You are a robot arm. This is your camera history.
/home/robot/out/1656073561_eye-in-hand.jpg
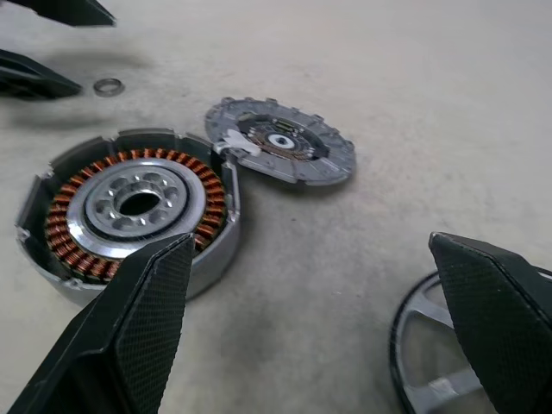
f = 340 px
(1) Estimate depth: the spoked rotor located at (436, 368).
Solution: 13.1cm
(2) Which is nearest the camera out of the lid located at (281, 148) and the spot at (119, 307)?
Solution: The spot at (119, 307)
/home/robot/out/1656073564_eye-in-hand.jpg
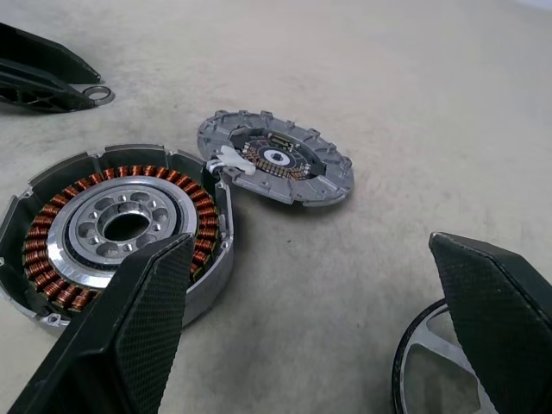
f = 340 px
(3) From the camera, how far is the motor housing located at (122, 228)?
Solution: 14.6cm
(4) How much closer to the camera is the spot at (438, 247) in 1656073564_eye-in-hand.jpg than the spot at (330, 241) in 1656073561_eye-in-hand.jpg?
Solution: 7.3cm
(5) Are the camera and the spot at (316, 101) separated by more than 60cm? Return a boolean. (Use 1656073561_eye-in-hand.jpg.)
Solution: False
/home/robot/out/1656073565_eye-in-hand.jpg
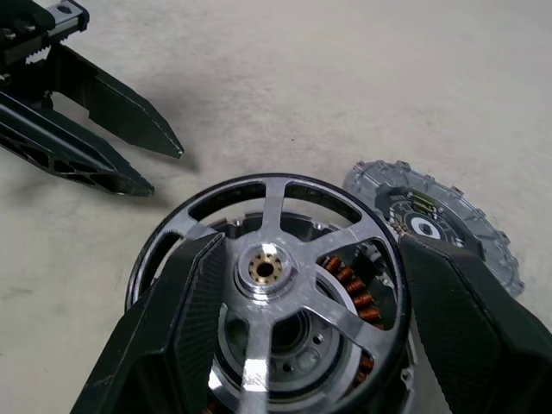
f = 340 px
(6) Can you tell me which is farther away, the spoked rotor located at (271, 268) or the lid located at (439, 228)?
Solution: The lid
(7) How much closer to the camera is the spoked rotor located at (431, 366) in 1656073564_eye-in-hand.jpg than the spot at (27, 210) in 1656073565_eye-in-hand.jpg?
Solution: 2.1cm
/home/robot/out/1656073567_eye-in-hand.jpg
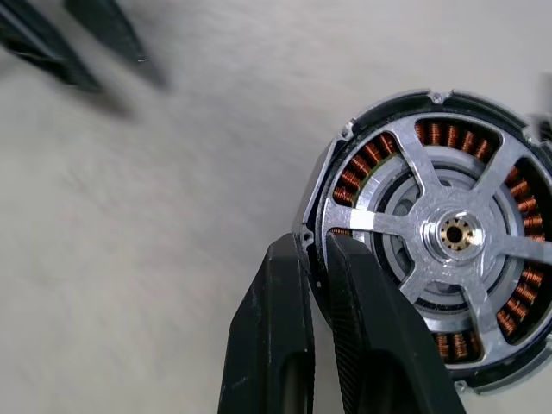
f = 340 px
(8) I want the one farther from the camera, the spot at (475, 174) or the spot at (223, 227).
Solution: The spot at (223, 227)
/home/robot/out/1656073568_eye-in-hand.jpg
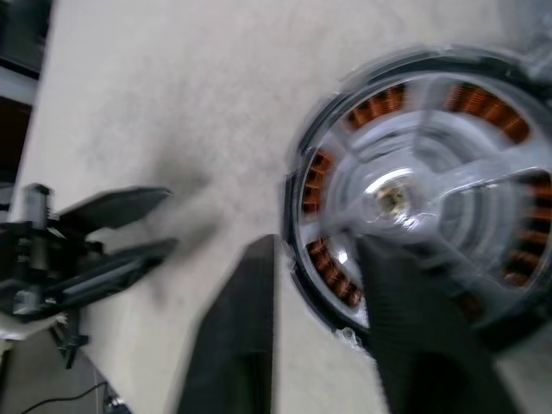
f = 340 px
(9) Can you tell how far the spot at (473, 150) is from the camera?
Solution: 9.6cm
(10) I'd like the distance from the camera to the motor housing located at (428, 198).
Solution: 10.3cm
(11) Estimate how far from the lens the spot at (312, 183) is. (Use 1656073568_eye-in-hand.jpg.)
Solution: 11.8cm
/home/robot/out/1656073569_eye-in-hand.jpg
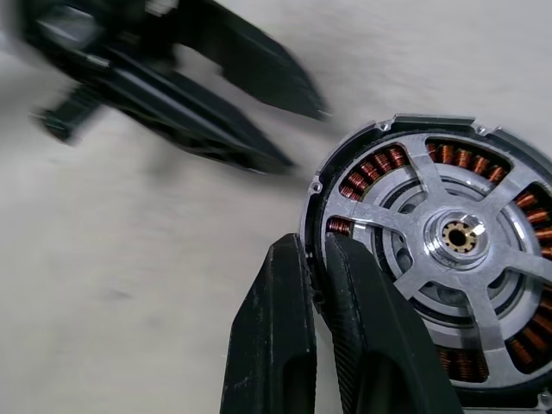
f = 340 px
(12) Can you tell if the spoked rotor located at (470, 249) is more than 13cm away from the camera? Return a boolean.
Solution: False
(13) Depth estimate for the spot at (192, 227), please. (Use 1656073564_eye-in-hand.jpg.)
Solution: 13.8cm
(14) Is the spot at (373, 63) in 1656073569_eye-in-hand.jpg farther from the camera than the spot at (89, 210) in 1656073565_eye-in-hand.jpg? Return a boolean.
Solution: True
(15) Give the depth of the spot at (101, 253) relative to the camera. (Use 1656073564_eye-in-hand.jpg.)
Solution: 12.8cm
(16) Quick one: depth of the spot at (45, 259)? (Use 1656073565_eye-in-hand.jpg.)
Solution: 14.0cm
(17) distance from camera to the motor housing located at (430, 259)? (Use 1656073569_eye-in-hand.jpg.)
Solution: 9.6cm
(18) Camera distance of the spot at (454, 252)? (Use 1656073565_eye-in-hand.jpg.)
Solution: 7.9cm
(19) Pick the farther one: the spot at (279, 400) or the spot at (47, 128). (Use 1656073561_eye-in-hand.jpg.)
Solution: The spot at (47, 128)
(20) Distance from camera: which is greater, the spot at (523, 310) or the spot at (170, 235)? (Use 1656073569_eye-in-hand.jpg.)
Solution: The spot at (170, 235)
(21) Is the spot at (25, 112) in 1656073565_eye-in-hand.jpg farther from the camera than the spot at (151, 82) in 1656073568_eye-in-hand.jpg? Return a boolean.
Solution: False
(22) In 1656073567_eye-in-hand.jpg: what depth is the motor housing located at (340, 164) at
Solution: 9.9cm
